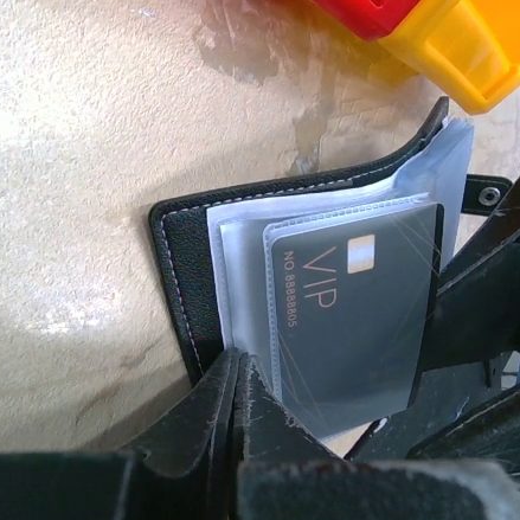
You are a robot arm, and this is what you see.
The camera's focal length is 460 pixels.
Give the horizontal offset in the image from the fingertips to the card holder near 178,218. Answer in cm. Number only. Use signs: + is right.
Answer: -1.5
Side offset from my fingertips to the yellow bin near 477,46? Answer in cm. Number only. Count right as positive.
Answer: +10.0
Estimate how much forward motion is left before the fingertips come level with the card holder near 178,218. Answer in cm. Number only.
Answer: 1.6
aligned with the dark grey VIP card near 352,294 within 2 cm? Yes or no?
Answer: No
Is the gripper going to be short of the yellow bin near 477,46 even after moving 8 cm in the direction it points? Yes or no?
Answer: Yes
